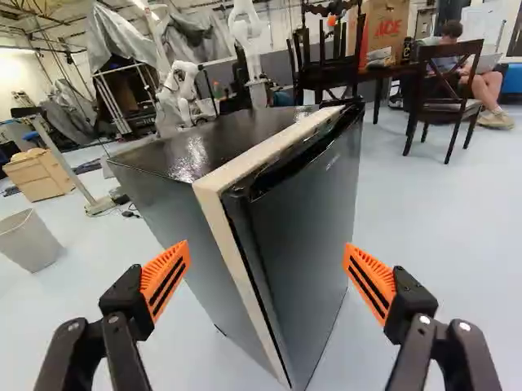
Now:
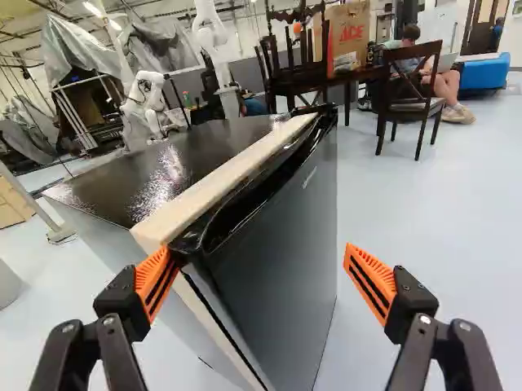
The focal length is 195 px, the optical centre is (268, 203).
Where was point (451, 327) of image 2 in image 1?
on the gripper
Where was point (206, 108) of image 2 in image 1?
[235, 99]
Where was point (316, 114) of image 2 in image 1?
[342, 106]
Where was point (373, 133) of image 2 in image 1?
[402, 132]
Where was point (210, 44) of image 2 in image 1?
[244, 36]
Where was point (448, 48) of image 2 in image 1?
[493, 47]
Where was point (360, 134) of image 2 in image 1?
[389, 133]
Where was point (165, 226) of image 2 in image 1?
[219, 182]
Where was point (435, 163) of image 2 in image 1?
[466, 168]
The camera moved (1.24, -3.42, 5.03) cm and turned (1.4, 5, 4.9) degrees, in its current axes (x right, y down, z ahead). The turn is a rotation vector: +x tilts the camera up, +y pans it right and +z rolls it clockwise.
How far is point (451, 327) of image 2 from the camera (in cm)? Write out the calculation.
Match in image 1: it moves with the camera, so can't triangulate
Depth by eye ≈ 10.3 cm
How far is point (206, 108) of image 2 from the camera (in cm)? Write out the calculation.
Match in image 1: (235, 99)
Lens distortion: small
Without the rotation = (235, 99) rotated by (-1.4, -5, -4.9) degrees = (209, 107)
Parallax in x = 209 - 206 = 3 px, too small to triangulate
Depth by eye ≈ 257.5 cm
